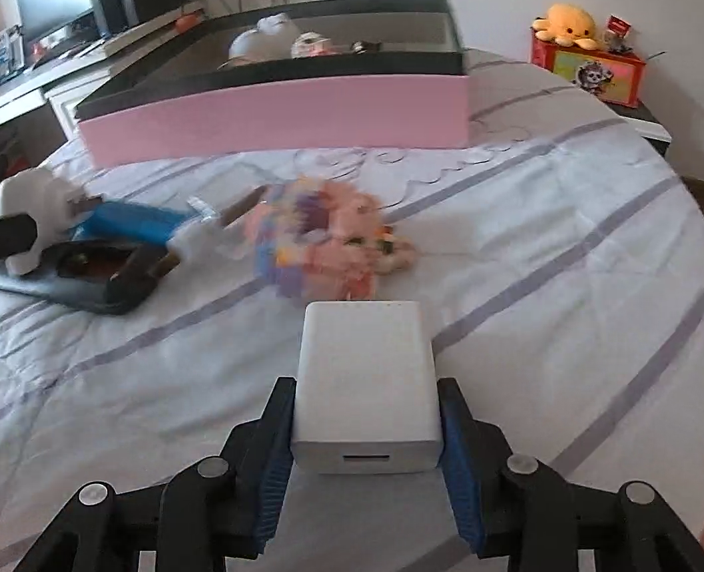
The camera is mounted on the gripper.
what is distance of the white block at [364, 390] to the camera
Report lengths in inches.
Somewhere near 4.1 in.
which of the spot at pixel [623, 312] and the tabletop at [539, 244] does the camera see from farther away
Probably the tabletop at [539, 244].
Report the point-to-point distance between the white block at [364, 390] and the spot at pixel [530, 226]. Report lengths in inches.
About 4.5 in apart.
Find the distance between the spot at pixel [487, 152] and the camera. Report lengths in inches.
Close to 8.5 in.
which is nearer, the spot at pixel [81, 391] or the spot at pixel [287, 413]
It looks like the spot at pixel [287, 413] is nearer.
